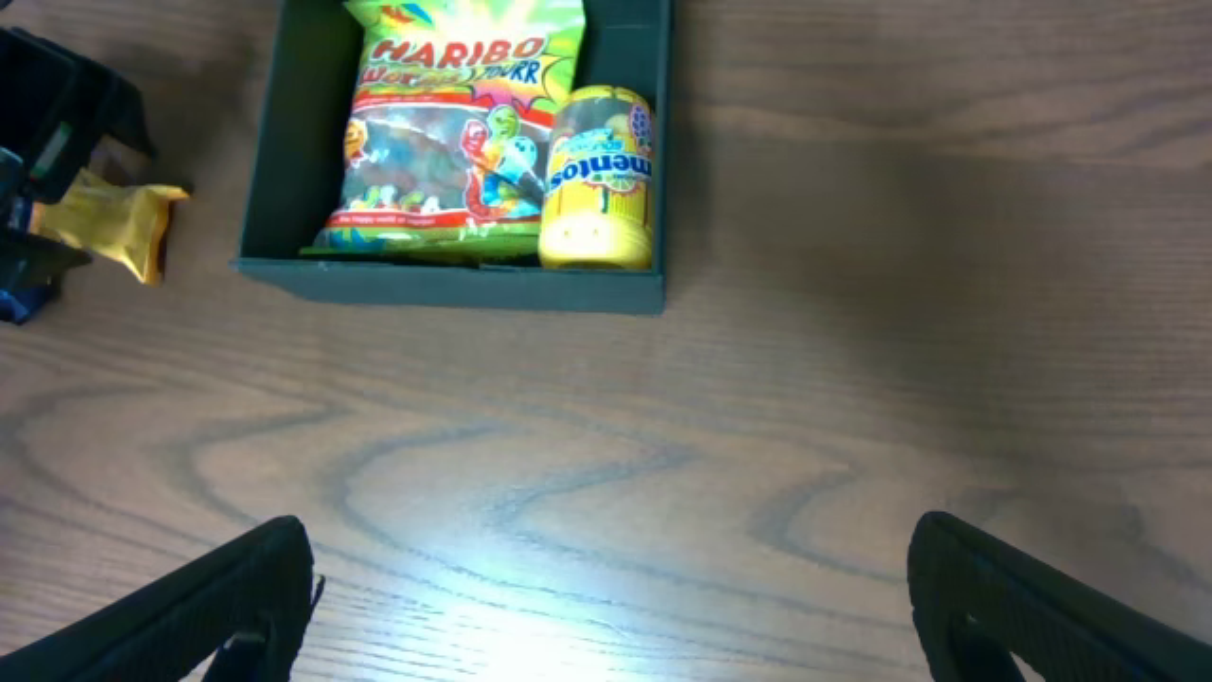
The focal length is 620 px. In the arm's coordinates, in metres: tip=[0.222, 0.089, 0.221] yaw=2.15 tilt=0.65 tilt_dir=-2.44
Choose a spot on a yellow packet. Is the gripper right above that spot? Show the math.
Yellow packet: at (106, 218)
Where the gripper would land: (643, 498)
Offset right in the image ≈ -0.303 m
Offset up in the image ≈ 0.152 m
Image right, in the arm's axes = (cos(yaw), sin(yaw)) = (cos(2.15), sin(2.15)) = (-0.547, 0.837)
Image up, in the arm's axes = (-sin(yaw), cos(yaw)) = (-0.837, -0.547)
Move = offset right × image right + offset up × image up = -0.303 × (-0.547, 0.837) + 0.152 × (-0.837, -0.547) = (0.039, -0.337) m
New position = tip + move = (0.222, 0.089) + (0.039, -0.337) = (0.261, -0.248) m
Distance to move = √(0.039² + (-0.337)²) = 0.339 m
Lined up (within 0.02 m)? 0.339 ≥ 0.02, so no
